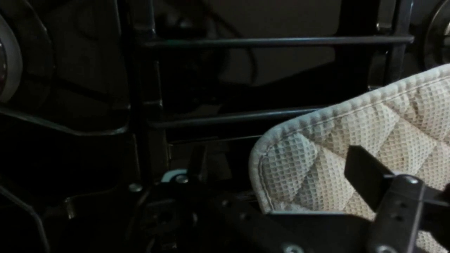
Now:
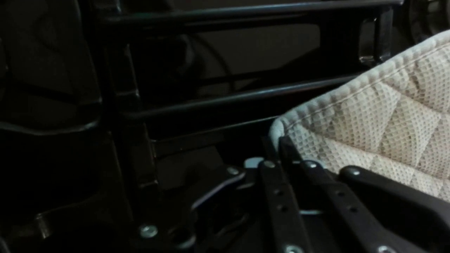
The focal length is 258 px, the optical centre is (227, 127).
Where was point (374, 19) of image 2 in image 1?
[386, 52]
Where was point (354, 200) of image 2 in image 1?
on the gripper
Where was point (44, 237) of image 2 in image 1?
[69, 218]
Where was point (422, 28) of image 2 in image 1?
[435, 60]
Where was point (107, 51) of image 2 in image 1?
[139, 65]
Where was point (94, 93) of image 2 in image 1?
[124, 100]
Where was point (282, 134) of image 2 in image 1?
moved
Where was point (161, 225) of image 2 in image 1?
on the gripper
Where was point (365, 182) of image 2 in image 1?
on the gripper
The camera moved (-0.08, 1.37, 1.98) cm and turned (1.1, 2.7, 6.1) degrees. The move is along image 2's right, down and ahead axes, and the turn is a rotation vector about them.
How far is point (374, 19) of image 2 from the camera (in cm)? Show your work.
Same point in image 1: (386, 52)
Lens distortion: small
Corrected for the turn = (386, 52) rotated by (-1.1, -2.7, -6.1) degrees = (361, 44)
Disparity in y = 44 - 19 = 25 px
Pixels from centre = 44 - 127 = -83 px
Depth = (focal length * move down - pixels from centre * move ahead) / disparity = (258 * 1.37 - (-83) * 1.98) / 25 = (353.46 - (-164.34)) / 25 = 517.8 / 25 = 20.7 cm
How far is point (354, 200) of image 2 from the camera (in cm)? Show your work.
Same point in image 1: it moves with the camera, so can't triangulate
Depth by eye: about 9.2 cm
